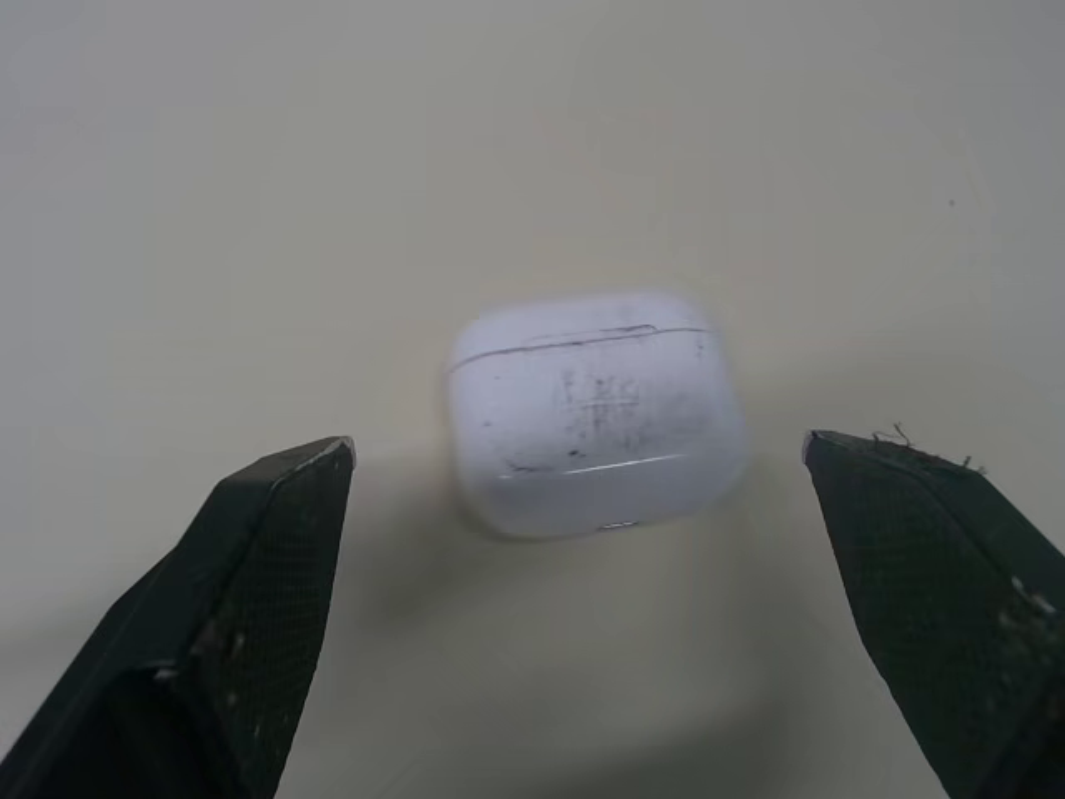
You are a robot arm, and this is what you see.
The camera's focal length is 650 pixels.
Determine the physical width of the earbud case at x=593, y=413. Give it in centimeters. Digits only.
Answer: 4.6
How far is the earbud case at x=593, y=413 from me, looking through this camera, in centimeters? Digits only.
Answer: 10.0
